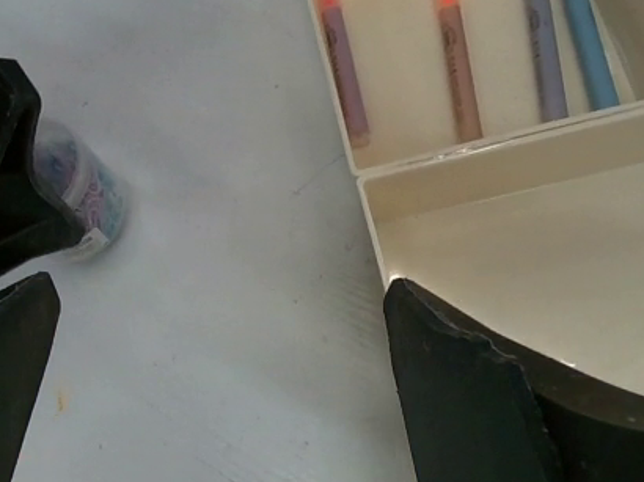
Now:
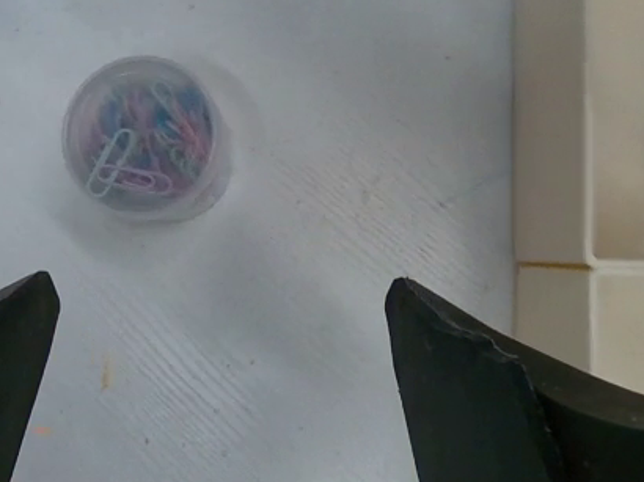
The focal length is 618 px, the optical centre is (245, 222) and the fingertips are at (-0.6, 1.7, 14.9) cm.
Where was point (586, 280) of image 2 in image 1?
[356, 186]
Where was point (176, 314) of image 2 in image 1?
[107, 335]
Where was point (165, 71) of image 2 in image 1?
[50, 130]
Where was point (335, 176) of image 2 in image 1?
[210, 195]
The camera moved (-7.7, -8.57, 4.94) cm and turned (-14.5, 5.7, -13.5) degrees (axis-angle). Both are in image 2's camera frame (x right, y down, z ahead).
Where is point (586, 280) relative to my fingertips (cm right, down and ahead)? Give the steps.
Match in image 1: (356, 186)
Lens distortion: small
Corrected for the turn = (356, 186) rotated by (14.5, -5.7, 13.5) degrees = (321, 47)
Shift in x = 321 − 586 = -265 px
Pixels from centre = 321 − 245 = 76 px
Depth = (focal length × move right − pixels from centre × move ahead) ÷ shift = (618 × (-7.7) − 76 × 4.94) ÷ (-265) = (-4758.6 − 375.44) ÷ (-265) = -5134.04 ÷ (-265) = 19.4 cm
Right of the camera = (x − centre x) × depth ÷ focal length = (586 − 245) × 19.4 ÷ 618 = 10.7 cm
Down from the camera = (y − centre y) × depth ÷ focal length = (280 − 222) × 19.4 ÷ 618 = 1.8 cm
From the fingertips = (right, down, depth) − fingertips = (10.7, 1.8, 19.4) − (-0.6, 1.7, 14.9) = (11.3, 0.1, 4.5) cm
Would closing now pinch that exact spot? no
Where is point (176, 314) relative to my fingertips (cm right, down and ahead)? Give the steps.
Match in image 1: (107, 335)
Lens distortion: small
Corrected for the turn = (107, 335) rotated by (14.5, -5.7, 13.5) degrees = (38, 136)
Shift in y = 136 − 314 = -178 px
Pixels from centre = 136 − 222 = -86 px
Depth = (focal length × move down − pixels from centre × move ahead) ÷ shift = (618 × (-8.57) − (-86) × 4.94) ÷ (-178) = (-5296.26 − (-424.84)) ÷ (-178) = -4871.42 ÷ (-178) = 27.4 cm
Right of the camera = (x − centre x) × depth ÷ focal length = (176 − 245) × 27.4 ÷ 618 = -3.1 cm
Down from the camera = (y − centre y) × depth ÷ focal length = (314 − 222) × 27.4 ÷ 618 = 4.1 cm
From the fingertips = (right, down, depth) − fingertips = (-3.1, 4.1, 27.4) − (-0.6, 1.7, 14.9) = (-2.5, 2.4, 12.5) cm
Would closing now pinch that exact spot? no
